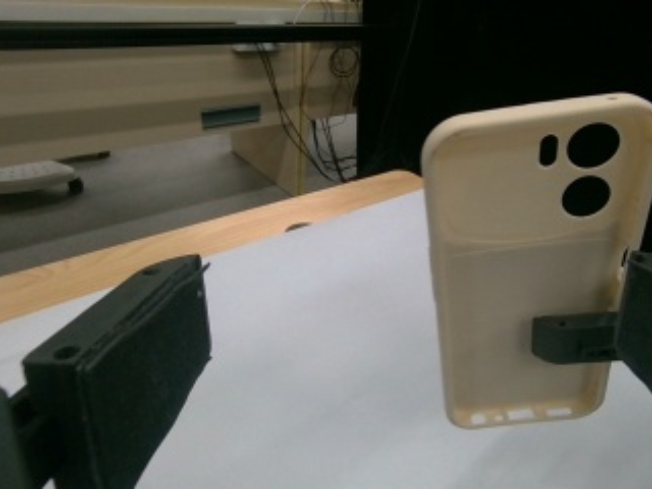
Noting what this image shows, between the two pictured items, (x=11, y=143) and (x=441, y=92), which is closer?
(x=11, y=143)

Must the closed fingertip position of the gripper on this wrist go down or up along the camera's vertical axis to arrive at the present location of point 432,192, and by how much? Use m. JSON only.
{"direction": "up", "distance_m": 0.025}

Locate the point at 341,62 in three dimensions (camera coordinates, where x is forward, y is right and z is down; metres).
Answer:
(1.719, 0.063, -0.713)

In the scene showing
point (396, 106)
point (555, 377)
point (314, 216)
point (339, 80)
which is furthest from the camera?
point (339, 80)

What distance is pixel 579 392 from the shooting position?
21.6 cm

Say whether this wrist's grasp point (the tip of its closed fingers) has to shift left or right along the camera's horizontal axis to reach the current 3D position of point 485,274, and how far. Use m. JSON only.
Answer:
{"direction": "right", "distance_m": 0.047}

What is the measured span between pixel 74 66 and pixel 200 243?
100.9 cm

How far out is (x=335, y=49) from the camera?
1677 millimetres

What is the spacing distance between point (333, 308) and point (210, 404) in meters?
0.134

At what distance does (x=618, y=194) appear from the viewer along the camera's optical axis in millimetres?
156

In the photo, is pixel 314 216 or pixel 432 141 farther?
pixel 314 216

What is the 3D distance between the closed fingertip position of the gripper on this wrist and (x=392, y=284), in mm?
328

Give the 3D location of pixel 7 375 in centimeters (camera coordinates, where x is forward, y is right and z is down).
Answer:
(32.8, -22.2, 9.2)

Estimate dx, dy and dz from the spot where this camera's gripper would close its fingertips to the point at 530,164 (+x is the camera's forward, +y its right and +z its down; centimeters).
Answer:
(4.2, 5.3, -3.5)

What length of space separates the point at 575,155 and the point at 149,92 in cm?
129.5

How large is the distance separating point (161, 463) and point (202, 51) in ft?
4.454

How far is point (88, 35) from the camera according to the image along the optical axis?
92.2 centimetres

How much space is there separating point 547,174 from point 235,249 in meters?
0.360

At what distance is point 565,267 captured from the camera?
0.176m

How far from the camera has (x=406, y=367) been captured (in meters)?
0.347

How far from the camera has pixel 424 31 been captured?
137.6 cm

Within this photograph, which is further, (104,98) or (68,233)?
(68,233)

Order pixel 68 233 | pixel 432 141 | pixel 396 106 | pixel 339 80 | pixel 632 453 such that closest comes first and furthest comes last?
1. pixel 432 141
2. pixel 632 453
3. pixel 396 106
4. pixel 68 233
5. pixel 339 80

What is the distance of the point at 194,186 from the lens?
1.929m

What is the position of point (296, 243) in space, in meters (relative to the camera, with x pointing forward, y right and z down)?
(0.484, -0.031, -0.001)

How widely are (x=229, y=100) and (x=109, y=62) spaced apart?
14.87 inches

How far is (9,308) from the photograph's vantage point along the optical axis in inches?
16.13
